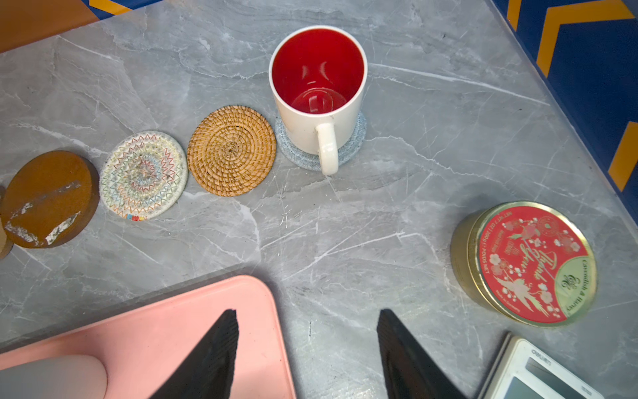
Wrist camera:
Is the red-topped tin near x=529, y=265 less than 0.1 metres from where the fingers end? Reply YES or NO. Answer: NO.
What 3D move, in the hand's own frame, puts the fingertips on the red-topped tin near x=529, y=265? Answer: 0.188 metres right, 0.050 metres down, 0.082 metres forward.
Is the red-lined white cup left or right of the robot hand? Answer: Right.
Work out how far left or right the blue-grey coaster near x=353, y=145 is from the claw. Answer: 0.051 metres right.
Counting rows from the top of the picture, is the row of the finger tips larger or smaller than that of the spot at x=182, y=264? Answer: Larger.
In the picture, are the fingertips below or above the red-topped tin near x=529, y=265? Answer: Below.
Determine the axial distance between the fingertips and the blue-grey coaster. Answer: 0.190 metres.
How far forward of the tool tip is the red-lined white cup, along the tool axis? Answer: 0.215 metres.
